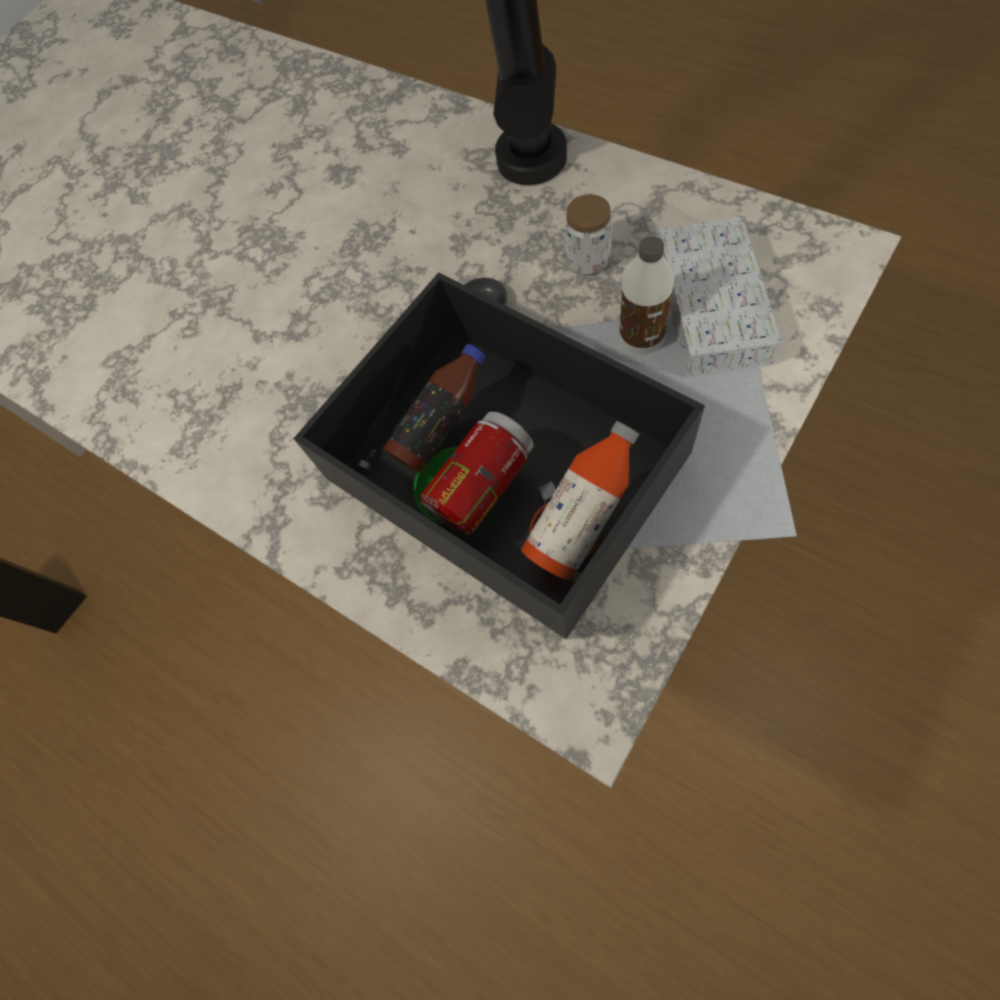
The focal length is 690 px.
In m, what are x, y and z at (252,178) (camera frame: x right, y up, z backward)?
(-0.441, 0.573, -1.228)

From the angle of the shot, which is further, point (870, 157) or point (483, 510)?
point (870, 157)

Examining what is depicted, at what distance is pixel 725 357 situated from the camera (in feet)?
3.027

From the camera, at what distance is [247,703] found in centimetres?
178.6

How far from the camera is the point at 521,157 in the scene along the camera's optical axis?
3.669 ft

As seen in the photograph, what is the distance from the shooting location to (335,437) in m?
0.915

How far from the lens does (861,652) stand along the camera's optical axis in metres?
1.653

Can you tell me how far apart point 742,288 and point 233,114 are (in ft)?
3.319

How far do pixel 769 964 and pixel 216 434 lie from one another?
1503 millimetres

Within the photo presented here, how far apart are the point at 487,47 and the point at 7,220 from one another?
209.6cm

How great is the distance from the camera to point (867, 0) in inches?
100.21

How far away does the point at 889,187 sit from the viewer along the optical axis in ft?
7.193

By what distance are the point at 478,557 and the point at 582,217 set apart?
52.3cm

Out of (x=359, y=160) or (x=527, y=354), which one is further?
(x=359, y=160)

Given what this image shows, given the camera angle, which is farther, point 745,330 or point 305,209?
point 305,209

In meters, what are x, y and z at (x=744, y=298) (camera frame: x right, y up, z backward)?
(0.332, 0.273, -0.936)

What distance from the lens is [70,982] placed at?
62.20 inches
